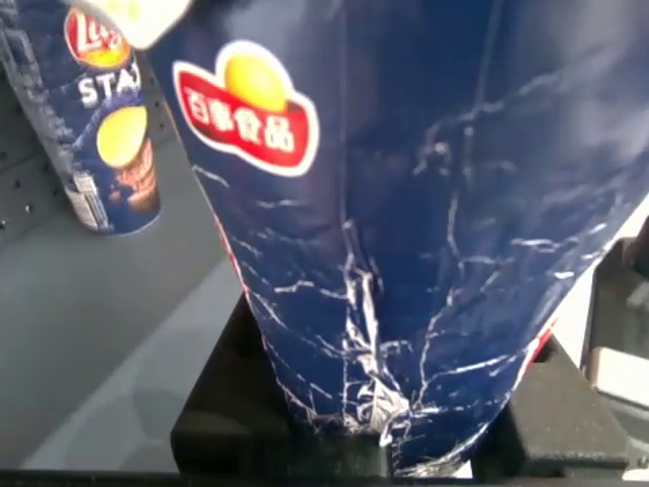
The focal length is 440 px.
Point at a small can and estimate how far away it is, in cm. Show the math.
Location: (95, 122)
Endpoints: (32, 127), (141, 76)
Span in pixels = √((141 − 32)² + (127 − 76)²) = 120 px
Real span ≈ 7.7 cm
Distance = focal length × real span ÷ span in pixels = 440 × 7.7 ÷ 120 = 28.2 cm
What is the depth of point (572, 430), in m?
0.067
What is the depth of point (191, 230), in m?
0.369
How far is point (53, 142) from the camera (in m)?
0.291
